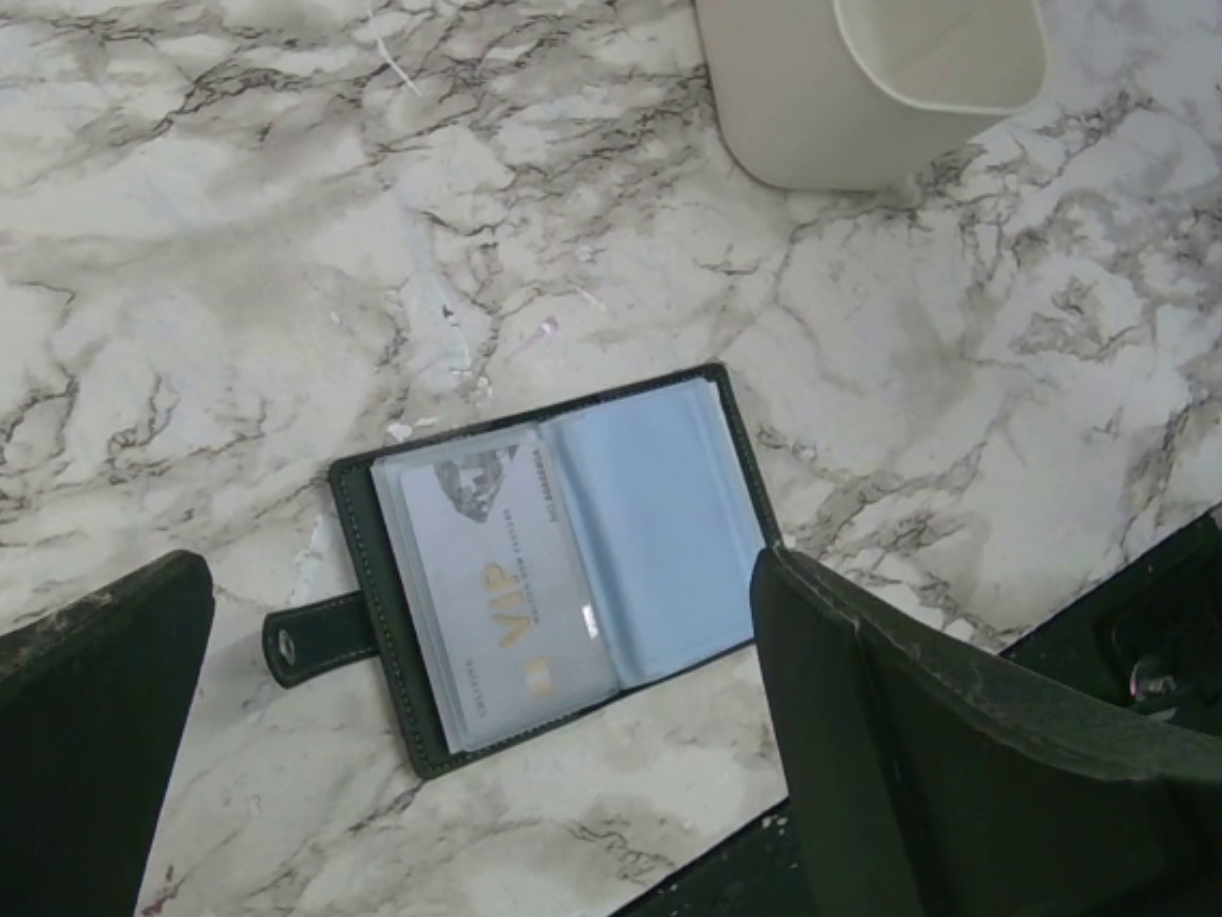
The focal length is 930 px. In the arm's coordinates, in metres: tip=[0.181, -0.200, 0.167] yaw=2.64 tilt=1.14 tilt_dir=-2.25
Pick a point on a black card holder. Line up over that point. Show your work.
Black card holder: pixel (329, 634)
Spot straight below the gripper: (324, 623)
Error right in the picture ≈ 0.002 m
Error up in the picture ≈ -0.004 m
Picture right, in the arm's axes = (cos(yaw), sin(yaw)) = (cos(2.64), sin(2.64)) = (-0.877, 0.481)
Picture up, in the arm's axes = (-sin(yaw), cos(yaw)) = (-0.481, -0.877)
Move = error right · picture right + error up · picture up = 0.002 · (-0.877, 0.481) + (-0.004) · (-0.481, -0.877) = (0.000, 0.004) m
Goal = tip + move = (0.181, -0.200) + (0.000, 0.004) = (0.181, -0.196) m
Distance to move = √(0.000² + 0.004²) = 0.004 m
Lined up already (within 0.02 m)? 0.004 < 0.02, so yes
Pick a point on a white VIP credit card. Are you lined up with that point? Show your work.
White VIP credit card: pixel (518, 647)
Spot straight below the gripper: (324, 623)
Error right in the picture ≈ 0.061 m
Error up in the picture ≈ -0.007 m
Picture right, in the arm's axes = (cos(yaw), sin(yaw)) = (cos(2.64), sin(2.64)) = (-0.877, 0.481)
Picture up, in the arm's axes = (-sin(yaw), cos(yaw)) = (-0.481, -0.877)
Move = error right · picture right + error up · picture up = 0.061 · (-0.877, 0.481) + (-0.007) · (-0.481, -0.877) = (-0.050, 0.035) m
Goal = tip + move = (0.181, -0.200) + (-0.050, 0.035) = (0.131, -0.165) m
Distance to move = √((-0.050)² + 0.035²) = 0.061 m
Lined up (within 0.02 m)? 0.061 ≥ 0.02, so no
